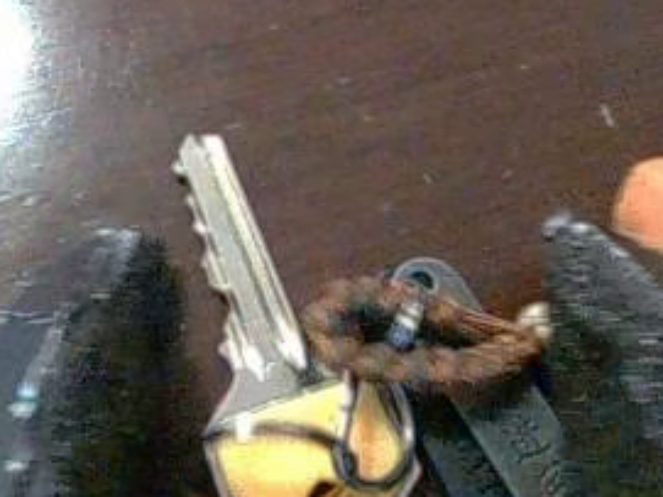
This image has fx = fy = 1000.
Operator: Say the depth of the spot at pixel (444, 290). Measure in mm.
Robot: About 118 millimeters from the camera.
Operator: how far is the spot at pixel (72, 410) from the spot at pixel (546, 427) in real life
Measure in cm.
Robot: 5.4 centimeters
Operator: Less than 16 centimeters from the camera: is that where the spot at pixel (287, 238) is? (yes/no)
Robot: yes
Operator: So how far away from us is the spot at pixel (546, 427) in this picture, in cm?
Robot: I'd estimate 11.0 centimeters.
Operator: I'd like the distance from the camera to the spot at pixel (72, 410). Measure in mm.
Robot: That's 77 millimeters.
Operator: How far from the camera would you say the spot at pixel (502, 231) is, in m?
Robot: It's about 0.125 meters away.
